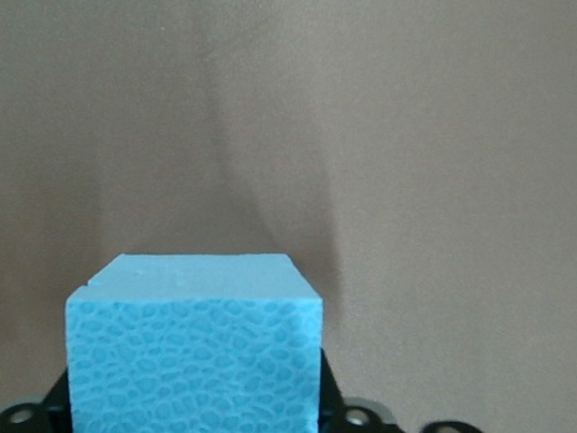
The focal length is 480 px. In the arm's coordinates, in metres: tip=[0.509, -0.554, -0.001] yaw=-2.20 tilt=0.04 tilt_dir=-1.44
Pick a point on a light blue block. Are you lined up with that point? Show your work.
Light blue block: at (191, 377)
Spot straight below the gripper: (201, 385)
Offset right in the picture ~ 0.000 m
Offset up in the picture ~ 0.024 m
Picture right, in the arm's axes = (cos(yaw), sin(yaw)) = (cos(-2.20), sin(-2.20)) = (-0.589, -0.808)
Picture up, in the arm's axes = (-sin(yaw), cos(yaw)) = (0.808, -0.589)
Move = offset right * picture right + offset up * picture up = 0.000 * (-0.589, -0.808) + 0.024 * (0.808, -0.589) = (0.019, -0.014) m
Goal = tip + move = (0.509, -0.554) + (0.019, -0.014) = (0.528, -0.568) m
Distance to move = sqrt(0.019**2 + (-0.014)**2) = 0.024 m
Lined up (within 0.02 m)? 0.024 >= 0.02, so no
